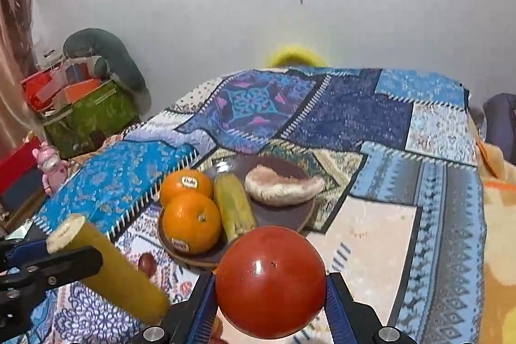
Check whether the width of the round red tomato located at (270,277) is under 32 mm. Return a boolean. False
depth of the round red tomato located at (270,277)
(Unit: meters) 0.102 m.
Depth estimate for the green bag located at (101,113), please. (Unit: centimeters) 130.3 cm.
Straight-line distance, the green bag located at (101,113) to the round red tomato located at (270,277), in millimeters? 1611 mm.
